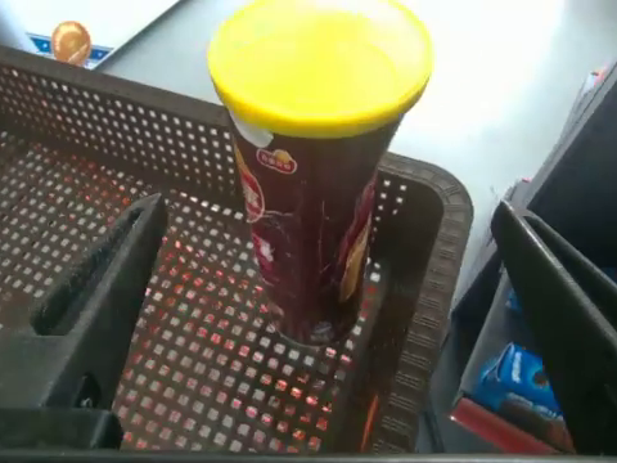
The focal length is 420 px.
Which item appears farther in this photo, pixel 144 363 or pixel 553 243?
pixel 144 363

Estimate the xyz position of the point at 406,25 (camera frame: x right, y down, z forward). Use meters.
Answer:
(0.034, -0.071, 0.149)

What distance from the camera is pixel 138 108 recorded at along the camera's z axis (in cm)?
32.6

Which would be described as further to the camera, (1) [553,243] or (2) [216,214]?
(2) [216,214]

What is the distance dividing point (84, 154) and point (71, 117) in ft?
0.12

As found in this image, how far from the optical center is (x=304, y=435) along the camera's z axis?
27.4 centimetres

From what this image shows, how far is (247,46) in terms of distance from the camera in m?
0.15

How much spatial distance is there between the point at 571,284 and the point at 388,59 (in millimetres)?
89

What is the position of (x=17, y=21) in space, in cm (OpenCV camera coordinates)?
(-80.5, -58.2, 115.7)

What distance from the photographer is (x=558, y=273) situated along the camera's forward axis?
0.10 m

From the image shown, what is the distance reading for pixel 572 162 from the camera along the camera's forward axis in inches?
23.26

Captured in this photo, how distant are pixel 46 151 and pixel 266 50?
34.5 cm

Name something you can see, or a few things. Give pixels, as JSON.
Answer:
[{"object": "can", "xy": [315, 193]}]

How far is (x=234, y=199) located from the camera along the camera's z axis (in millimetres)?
352

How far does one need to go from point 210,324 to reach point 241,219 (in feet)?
0.30

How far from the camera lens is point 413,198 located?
287mm

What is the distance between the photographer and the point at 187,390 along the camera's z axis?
0.948ft

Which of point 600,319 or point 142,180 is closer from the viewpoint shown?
point 600,319
